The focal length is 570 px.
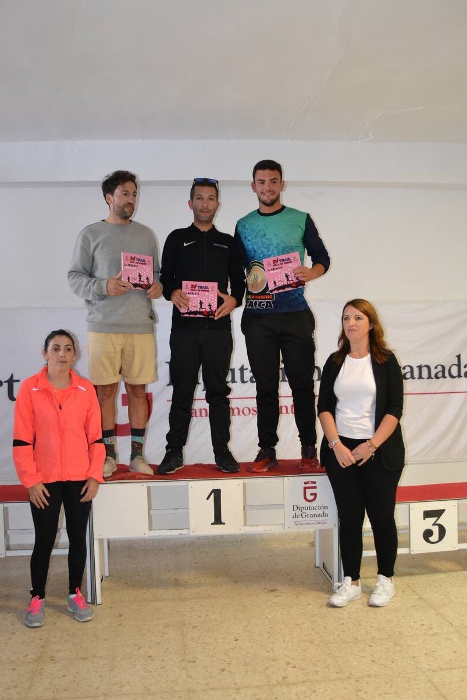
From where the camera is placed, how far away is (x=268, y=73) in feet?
10.3

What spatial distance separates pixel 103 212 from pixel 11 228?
66cm

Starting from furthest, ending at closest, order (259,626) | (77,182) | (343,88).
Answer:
1. (77,182)
2. (343,88)
3. (259,626)

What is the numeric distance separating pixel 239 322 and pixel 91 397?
1.70m

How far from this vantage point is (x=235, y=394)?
13.7 ft

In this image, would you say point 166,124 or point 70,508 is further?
point 166,124

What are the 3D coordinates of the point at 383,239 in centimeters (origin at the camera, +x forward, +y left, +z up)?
(441, -115, 85)

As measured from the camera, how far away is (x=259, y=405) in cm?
308

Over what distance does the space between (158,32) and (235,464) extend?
7.16 ft

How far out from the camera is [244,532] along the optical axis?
3.05m

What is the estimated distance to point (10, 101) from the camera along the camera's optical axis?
335 centimetres

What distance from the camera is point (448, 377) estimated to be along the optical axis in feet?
14.2

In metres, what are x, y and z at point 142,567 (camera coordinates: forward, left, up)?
(3.57, 0.57, -1.37)

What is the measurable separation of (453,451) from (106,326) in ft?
9.30

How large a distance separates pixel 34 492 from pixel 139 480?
0.56 m

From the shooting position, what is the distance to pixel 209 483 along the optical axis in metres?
3.03

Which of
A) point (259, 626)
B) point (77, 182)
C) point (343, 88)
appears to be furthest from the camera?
point (77, 182)

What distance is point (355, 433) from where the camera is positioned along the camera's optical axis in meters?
2.82

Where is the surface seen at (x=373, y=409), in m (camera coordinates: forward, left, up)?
(2.82, -0.69, -0.30)

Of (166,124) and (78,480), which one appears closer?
(78,480)

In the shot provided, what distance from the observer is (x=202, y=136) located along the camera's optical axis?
157 inches

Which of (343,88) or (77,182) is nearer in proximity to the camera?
(343,88)

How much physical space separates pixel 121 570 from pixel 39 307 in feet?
6.12
